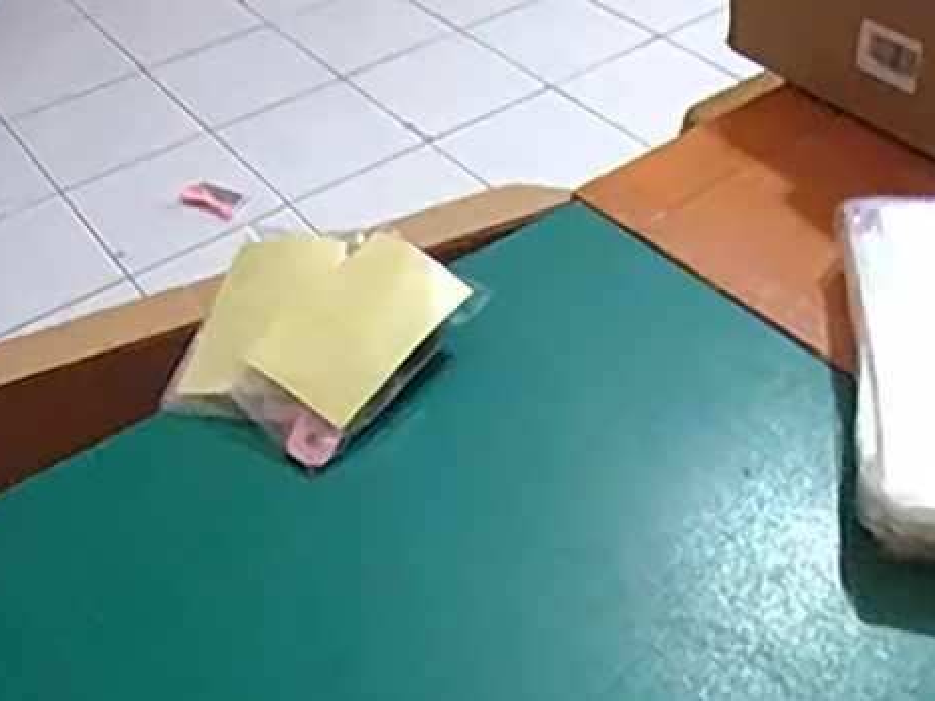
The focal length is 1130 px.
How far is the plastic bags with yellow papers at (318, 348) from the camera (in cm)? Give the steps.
Edges: (401, 235), (287, 457)
Physical size ≈ 11.5 cm
Size in pixels = sqrt((401 - 287)^2 + (457 - 235)^2) = 250 px
Depth = focal length * physical size / size in pixels = 1130 * 11.5 / 250 = 52.0 cm
